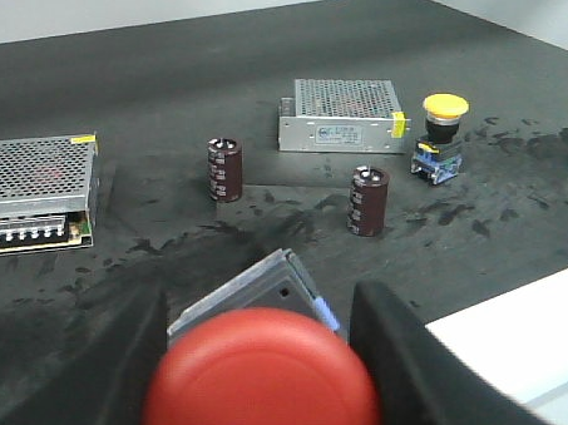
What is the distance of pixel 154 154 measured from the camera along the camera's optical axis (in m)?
0.622

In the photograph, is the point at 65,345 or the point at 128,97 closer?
the point at 65,345

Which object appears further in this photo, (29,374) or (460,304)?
(460,304)

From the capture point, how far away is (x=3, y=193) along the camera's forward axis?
0.486m

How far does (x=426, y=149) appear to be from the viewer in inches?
22.50

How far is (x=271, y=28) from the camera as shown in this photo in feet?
3.153

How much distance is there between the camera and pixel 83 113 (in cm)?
69.8

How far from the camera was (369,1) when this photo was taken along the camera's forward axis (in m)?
1.093

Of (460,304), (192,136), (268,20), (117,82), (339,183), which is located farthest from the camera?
(268,20)

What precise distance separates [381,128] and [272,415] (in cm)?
55.1

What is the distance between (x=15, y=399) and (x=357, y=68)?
1.985 ft

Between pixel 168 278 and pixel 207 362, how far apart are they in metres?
0.388

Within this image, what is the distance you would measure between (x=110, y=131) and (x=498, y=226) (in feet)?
1.327

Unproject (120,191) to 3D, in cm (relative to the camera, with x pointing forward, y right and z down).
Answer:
(56.6, -15.0, -2.0)

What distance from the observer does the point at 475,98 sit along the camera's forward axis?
75.4 cm

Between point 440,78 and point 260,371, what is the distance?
77.0 centimetres

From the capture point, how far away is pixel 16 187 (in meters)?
0.493

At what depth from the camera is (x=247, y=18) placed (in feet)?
3.289

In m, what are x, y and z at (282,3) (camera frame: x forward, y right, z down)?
(1.071, -0.002, -0.369)

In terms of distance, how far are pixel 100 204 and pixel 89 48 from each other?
422mm

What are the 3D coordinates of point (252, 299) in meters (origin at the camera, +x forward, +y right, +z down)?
(0.150, -0.008, 0.021)

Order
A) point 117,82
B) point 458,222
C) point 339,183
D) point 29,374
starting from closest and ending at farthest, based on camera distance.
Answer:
point 29,374, point 458,222, point 339,183, point 117,82
